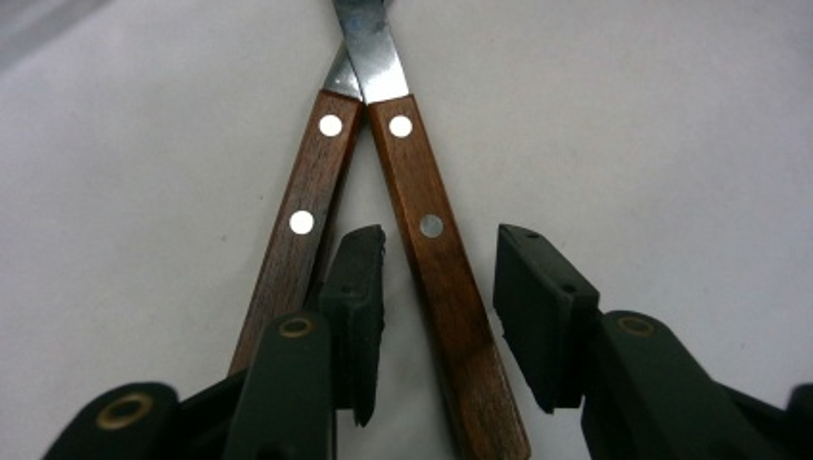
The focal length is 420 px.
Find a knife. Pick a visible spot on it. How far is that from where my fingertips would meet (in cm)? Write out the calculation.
Where the fingertips would meet: pixel (441, 257), depth ≈ 11.4 cm
Knife: pixel (484, 413), depth ≈ 9.8 cm
Forward = object depth − fingertip depth = 9.8 − 11.4 = -1.6 cm
Right of the fingertips ≈ 0.9 cm
Down from the fingertips ≈ 3.6 cm
Distance = √(forward² + right² + down²) = √((-1.6)² + 0.9² + 3.6²) = 4.0 cm
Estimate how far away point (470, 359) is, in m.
0.100
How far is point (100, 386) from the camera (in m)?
0.102
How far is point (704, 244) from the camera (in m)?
0.123
